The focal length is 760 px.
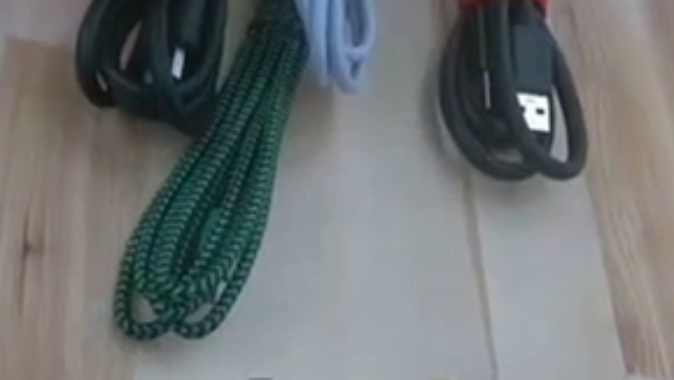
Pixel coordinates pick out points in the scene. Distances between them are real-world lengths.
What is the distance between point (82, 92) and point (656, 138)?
7.73 inches

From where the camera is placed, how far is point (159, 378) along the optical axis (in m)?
0.163

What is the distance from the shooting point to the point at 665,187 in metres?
0.267

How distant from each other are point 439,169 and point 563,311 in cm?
5.4

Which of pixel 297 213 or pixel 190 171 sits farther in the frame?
pixel 297 213

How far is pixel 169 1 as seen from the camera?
0.617 feet

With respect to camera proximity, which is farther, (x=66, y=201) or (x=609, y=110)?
(x=609, y=110)

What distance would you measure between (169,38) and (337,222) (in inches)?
2.52

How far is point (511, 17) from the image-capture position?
24.5 centimetres

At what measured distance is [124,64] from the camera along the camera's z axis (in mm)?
182

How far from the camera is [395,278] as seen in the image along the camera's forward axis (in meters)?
0.203

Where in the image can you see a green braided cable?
[220,183]

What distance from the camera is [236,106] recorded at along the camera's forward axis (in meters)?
0.194

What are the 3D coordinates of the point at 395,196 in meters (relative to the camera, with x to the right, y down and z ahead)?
(0.016, 0.002, 0.217)

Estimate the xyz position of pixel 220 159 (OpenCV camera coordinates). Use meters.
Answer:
(-0.028, -0.007, 0.181)

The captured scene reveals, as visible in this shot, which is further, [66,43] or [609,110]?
[609,110]

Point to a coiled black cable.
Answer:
[150,3]

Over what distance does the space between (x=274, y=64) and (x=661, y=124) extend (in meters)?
0.154

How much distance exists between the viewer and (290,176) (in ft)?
0.678
